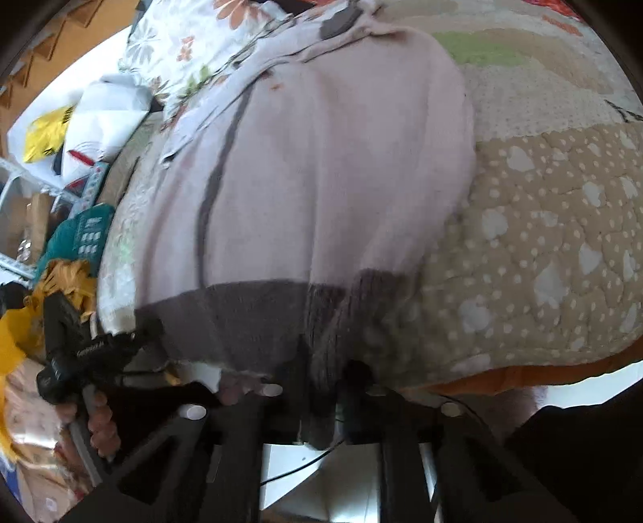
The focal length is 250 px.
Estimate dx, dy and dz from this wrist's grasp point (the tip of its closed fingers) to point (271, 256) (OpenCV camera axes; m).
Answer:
(-0.028, -0.048, 0.014)

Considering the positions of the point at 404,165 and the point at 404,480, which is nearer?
the point at 404,480

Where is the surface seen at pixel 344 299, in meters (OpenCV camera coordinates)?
(0.012, 0.010, 0.111)

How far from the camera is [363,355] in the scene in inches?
4.37

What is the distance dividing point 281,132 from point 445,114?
11.9 centimetres

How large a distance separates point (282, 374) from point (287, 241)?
0.075 m

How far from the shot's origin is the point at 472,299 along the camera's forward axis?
9.2cm

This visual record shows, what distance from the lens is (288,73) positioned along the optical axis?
0.196 m

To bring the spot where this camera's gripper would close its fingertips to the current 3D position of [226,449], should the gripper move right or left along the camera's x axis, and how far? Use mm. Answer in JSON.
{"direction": "left", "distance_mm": 25}

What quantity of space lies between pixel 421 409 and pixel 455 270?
0.061 meters

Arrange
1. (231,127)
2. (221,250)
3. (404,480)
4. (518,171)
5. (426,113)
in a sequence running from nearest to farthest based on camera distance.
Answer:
1. (404,480)
2. (518,171)
3. (426,113)
4. (221,250)
5. (231,127)

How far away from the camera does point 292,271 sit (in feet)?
0.442

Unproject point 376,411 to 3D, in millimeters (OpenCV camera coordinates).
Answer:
(19, 44, 70)

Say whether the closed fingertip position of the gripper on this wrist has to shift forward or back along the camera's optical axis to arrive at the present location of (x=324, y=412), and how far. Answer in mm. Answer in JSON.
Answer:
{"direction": "back", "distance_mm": 33}

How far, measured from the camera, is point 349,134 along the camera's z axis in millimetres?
132

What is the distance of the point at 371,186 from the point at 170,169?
36.0 cm

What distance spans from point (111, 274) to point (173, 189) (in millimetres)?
289

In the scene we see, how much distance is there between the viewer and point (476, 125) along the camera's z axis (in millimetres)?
101

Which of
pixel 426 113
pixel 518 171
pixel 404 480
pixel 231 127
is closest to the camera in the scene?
pixel 404 480

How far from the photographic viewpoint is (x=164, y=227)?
25.7cm

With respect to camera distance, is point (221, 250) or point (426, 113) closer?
point (426, 113)

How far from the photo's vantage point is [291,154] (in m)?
0.152

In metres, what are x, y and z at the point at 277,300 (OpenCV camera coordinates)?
(-0.022, 0.014, 0.138)

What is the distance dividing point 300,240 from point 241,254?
0.152 ft

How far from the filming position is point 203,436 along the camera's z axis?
55mm

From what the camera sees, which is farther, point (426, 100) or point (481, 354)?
point (426, 100)

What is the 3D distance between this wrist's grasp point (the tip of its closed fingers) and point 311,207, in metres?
0.075
